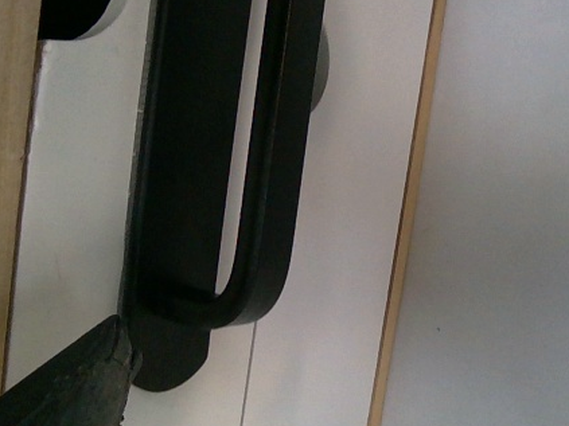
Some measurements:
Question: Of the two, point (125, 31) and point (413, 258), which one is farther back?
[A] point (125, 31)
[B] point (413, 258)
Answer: B

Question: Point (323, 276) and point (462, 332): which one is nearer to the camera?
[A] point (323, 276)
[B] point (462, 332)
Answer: A

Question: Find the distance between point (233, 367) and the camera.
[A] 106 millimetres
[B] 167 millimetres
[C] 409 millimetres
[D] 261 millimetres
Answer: B

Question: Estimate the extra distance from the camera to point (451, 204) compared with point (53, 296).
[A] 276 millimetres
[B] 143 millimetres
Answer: B

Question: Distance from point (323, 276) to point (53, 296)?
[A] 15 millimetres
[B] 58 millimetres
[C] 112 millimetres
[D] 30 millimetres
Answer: C

